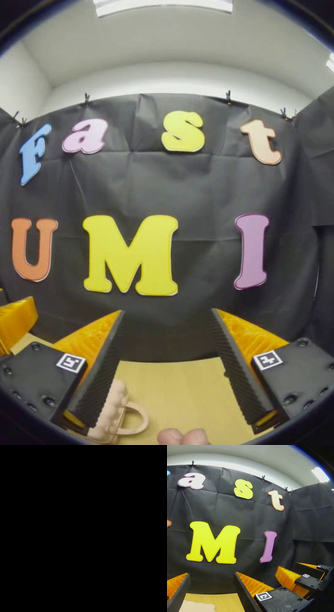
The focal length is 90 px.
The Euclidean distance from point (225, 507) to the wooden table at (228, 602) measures 81 centimetres.
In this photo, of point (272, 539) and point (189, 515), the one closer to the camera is point (189, 515).
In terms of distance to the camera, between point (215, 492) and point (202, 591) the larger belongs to point (215, 492).
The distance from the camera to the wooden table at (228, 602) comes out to 44 centimetres.
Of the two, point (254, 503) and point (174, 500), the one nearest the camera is point (174, 500).
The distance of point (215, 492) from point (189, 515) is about 29 centimetres.
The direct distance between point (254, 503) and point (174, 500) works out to 66 centimetres.
